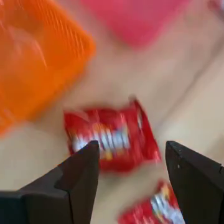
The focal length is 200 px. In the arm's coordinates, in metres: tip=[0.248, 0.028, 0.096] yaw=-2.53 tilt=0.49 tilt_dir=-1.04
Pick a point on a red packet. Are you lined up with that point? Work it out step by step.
Red packet: at (110, 135)
Where the gripper would land: (122, 146)
Error right in the image ≈ -0.011 m
Error up in the image ≈ 0.010 m
Image right, in the arm's axes = (cos(yaw), sin(yaw)) = (cos(-2.53), sin(-2.53)) = (-0.819, -0.574)
Image up, in the arm's axes = (-sin(yaw), cos(yaw)) = (0.574, -0.819)
Move = error right × image right + error up × image up = -0.011 × (-0.819, -0.574) + 0.010 × (0.574, -0.819) = (0.015, -0.002) m
Goal = tip + move = (0.248, 0.028) + (0.015, -0.002) = (0.263, 0.026) m
Length of the move = √(0.015² + (-0.002)²) = 0.015 m
Lined up (within 0.02 m)? 0.015 < 0.02, so yes
